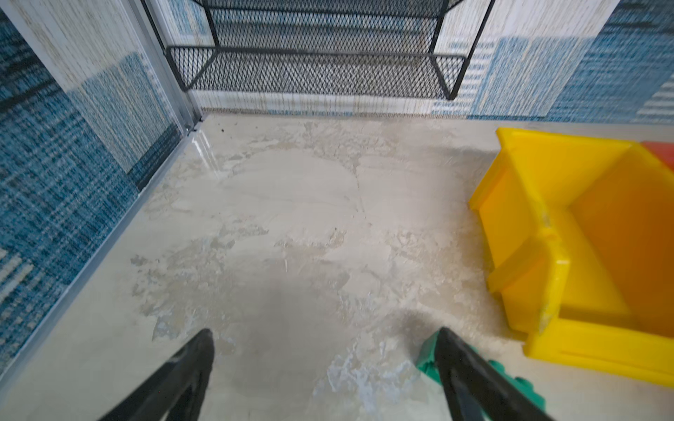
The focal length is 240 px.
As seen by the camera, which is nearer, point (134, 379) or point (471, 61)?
point (134, 379)

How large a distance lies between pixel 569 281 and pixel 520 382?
0.402 ft

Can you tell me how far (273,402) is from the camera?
164 mm

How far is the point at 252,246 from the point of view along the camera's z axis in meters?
0.244

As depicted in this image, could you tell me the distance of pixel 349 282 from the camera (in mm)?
217

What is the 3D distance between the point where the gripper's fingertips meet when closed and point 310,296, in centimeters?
11.9

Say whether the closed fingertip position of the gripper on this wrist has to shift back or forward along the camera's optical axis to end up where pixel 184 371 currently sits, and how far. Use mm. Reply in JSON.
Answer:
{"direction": "back", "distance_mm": 22}

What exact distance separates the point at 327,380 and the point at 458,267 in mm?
149

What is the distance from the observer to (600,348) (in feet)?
0.483

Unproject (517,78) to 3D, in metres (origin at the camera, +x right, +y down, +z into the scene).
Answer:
(0.308, -0.185, 0.374)

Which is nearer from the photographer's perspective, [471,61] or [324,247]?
[324,247]

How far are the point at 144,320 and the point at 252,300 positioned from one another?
0.295 ft

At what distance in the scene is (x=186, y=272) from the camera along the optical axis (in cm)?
22.7

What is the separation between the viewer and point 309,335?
0.190 metres

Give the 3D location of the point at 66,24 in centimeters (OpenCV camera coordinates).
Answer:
(-28.1, -18.3, 25.7)

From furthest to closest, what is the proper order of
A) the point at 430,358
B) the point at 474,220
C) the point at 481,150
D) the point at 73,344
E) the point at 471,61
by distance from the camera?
the point at 471,61
the point at 481,150
the point at 474,220
the point at 73,344
the point at 430,358

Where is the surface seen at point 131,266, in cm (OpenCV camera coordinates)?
(-18.9, 5.8, 23.2)

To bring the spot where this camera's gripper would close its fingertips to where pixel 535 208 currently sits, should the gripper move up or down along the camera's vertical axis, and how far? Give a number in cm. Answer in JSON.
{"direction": "up", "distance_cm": 4.8}

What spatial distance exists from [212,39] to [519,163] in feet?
1.372

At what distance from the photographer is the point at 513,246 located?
0.630ft

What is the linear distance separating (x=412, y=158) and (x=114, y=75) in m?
0.415

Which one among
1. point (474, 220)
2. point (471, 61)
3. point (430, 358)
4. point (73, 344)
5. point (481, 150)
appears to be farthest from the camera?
point (471, 61)

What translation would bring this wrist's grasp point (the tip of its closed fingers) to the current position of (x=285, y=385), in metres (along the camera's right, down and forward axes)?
(-0.027, 0.072, 0.076)

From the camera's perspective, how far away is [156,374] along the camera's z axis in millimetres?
68

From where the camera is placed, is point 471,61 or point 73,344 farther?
point 471,61

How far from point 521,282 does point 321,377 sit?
161 millimetres

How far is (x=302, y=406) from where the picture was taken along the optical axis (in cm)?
16.2
